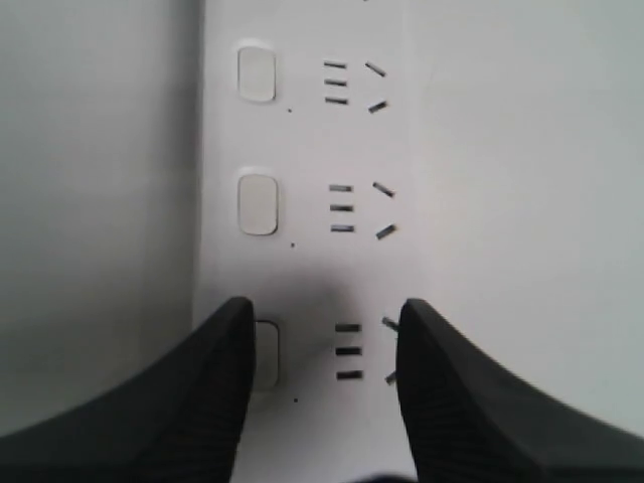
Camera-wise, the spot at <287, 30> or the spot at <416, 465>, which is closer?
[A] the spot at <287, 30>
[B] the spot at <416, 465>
B
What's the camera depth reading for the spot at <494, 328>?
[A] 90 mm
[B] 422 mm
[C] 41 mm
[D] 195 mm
D
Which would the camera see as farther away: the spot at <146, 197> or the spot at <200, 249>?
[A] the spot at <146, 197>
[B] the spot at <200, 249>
A
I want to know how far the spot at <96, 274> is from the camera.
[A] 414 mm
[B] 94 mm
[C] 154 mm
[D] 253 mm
C
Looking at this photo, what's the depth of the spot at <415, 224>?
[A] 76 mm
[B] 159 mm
B
